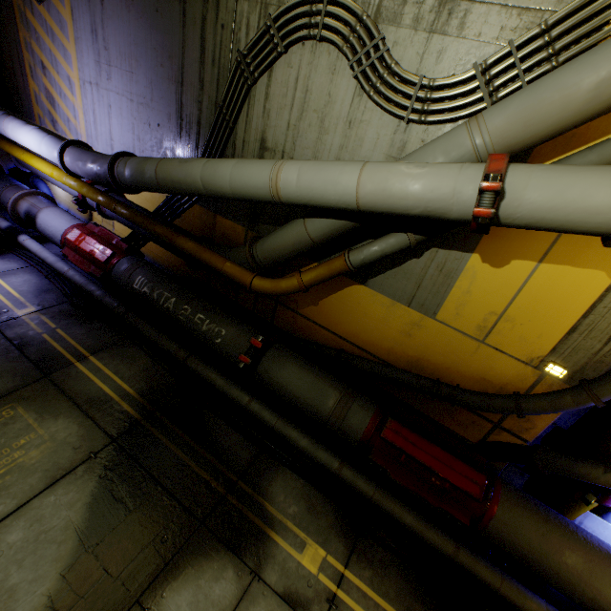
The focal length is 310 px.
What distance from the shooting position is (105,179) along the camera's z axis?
491cm

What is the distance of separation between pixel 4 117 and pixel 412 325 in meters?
8.50

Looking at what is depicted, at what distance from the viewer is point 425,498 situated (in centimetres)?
365

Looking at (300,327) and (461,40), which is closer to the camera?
(461,40)

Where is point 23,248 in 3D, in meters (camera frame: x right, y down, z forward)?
(-5.98, -1.20, 6.47)

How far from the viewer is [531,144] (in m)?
2.67

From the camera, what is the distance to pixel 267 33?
13.0ft

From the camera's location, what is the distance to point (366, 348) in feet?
16.4

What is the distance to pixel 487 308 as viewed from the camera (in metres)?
3.88

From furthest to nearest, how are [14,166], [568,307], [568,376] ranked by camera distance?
[14,166] → [568,376] → [568,307]

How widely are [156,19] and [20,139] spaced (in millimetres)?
3488

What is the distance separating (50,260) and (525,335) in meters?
8.14

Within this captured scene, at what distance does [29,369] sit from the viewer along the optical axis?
14.0 ft

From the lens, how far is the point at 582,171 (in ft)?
7.25

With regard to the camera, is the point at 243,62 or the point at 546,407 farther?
the point at 243,62

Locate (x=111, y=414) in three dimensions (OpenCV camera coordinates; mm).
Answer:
(-2569, 1445, 4039)

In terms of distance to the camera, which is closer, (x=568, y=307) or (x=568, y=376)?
(x=568, y=307)

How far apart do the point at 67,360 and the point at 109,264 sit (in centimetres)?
199

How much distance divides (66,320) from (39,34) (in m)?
6.08

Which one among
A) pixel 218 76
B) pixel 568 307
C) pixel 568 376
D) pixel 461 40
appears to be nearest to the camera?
pixel 461 40

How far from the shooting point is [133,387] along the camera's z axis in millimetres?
4457

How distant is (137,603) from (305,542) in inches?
64.5

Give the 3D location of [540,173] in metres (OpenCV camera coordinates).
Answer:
(1.78, -1.00, 2.30)
